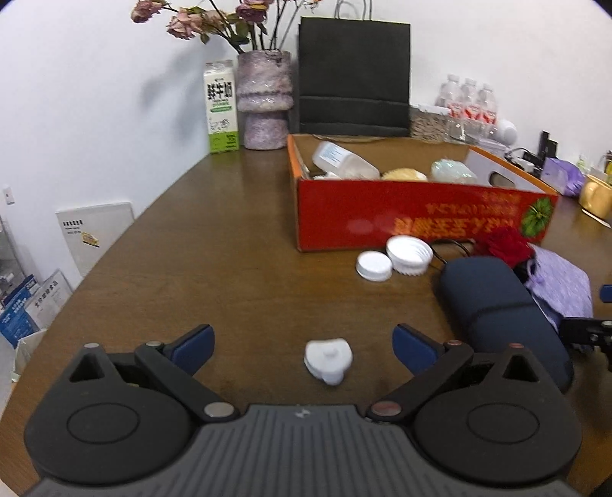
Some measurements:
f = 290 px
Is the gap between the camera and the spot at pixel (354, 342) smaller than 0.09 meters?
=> no
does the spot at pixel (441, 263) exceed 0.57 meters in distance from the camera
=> no
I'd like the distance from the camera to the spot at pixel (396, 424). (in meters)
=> 0.054 meters
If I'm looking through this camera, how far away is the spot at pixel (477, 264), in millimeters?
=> 210 millimeters
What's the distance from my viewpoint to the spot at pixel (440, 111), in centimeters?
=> 58.1 centimeters
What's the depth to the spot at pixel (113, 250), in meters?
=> 0.289 meters
